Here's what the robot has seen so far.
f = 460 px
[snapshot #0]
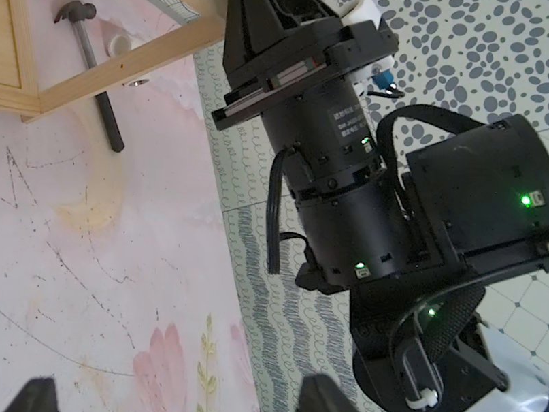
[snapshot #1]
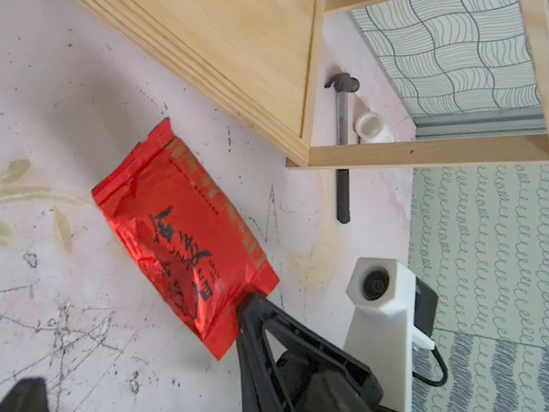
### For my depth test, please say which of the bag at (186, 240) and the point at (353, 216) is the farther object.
point at (353, 216)

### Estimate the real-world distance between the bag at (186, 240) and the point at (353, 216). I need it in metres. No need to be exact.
0.42

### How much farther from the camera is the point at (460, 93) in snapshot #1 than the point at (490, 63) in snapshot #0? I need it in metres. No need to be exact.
0.11

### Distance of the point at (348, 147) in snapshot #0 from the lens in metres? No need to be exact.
0.26

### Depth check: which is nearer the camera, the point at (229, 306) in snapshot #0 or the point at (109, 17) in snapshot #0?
point at (109, 17) in snapshot #0

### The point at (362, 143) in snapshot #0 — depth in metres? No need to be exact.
0.26

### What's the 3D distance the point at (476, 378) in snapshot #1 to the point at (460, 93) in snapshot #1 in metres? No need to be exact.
0.42

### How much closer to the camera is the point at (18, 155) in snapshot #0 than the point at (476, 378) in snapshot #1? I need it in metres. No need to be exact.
0.45

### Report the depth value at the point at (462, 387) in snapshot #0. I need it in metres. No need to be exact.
0.28

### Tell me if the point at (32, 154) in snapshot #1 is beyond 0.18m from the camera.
Yes

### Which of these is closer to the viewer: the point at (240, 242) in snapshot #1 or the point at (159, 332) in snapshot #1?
point at (240, 242) in snapshot #1

